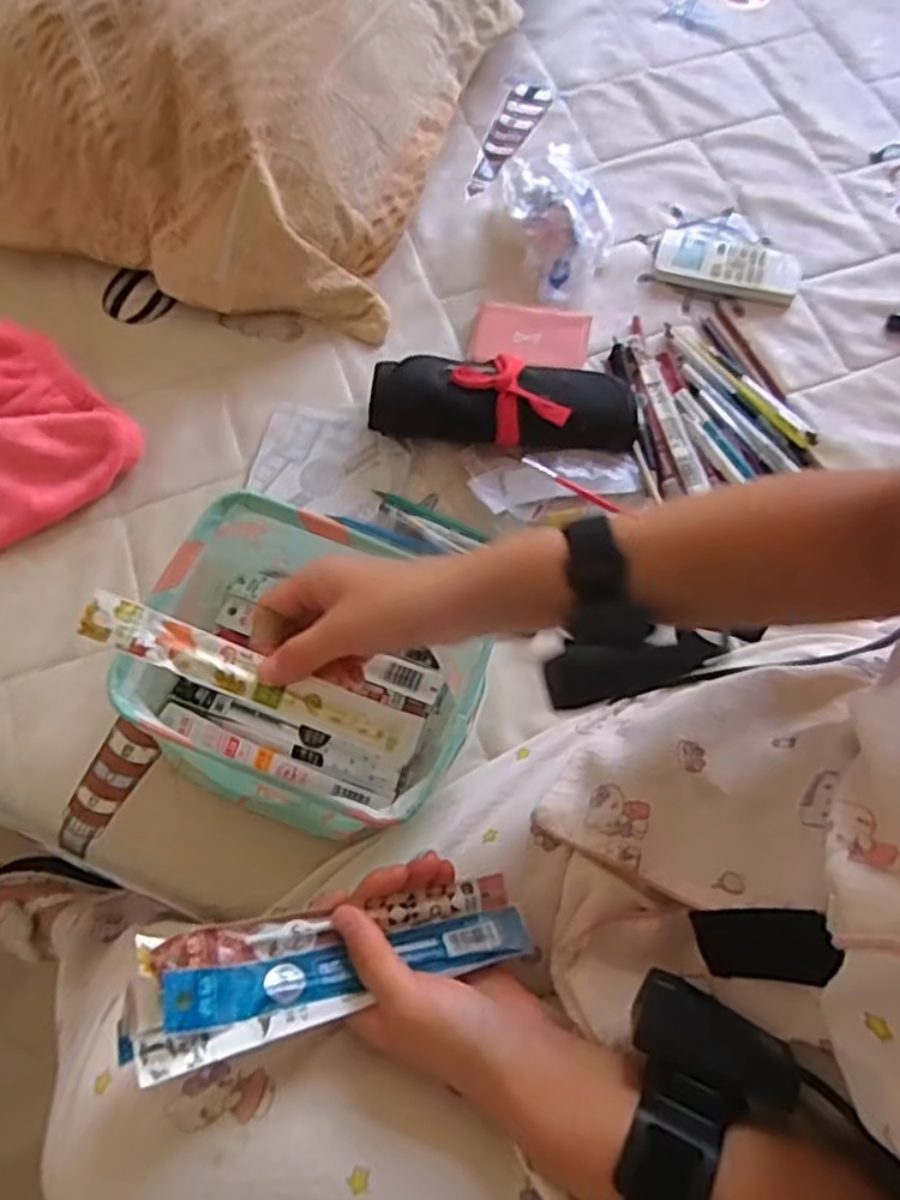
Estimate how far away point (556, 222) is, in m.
0.708
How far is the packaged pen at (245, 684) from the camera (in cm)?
41.1
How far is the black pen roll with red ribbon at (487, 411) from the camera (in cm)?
65.1
